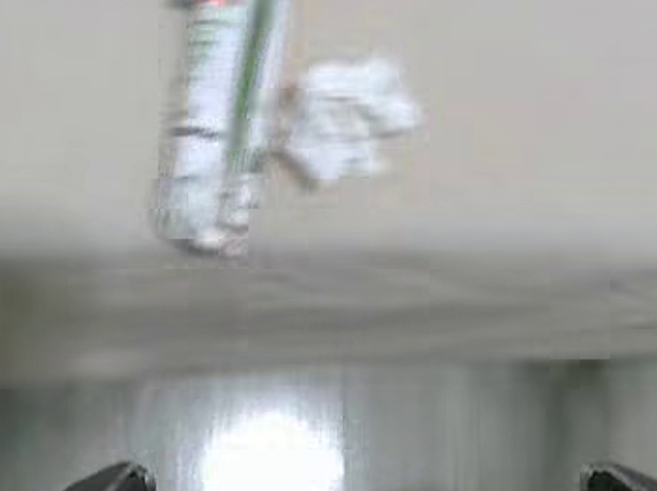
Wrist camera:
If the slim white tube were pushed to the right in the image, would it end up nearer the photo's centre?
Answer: yes
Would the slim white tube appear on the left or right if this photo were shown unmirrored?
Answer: left
